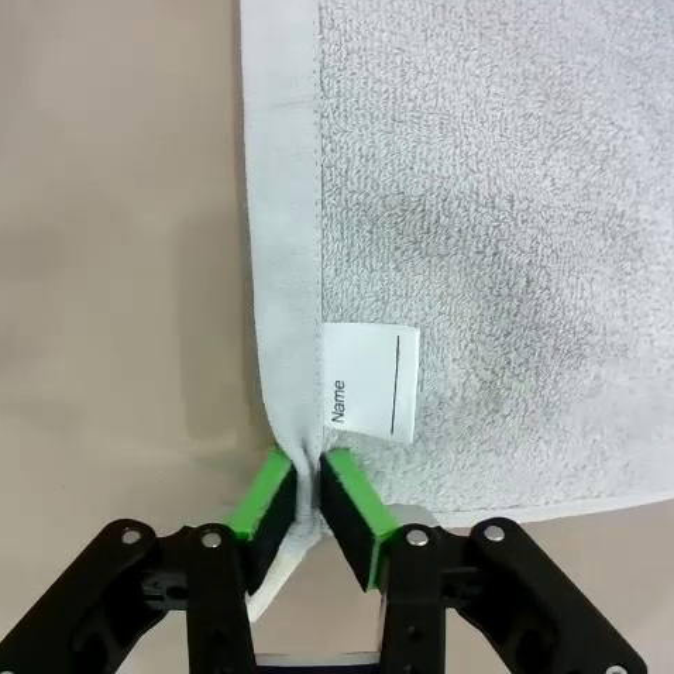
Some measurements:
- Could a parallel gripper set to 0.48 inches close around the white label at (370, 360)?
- no
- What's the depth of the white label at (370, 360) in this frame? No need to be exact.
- 14 centimetres
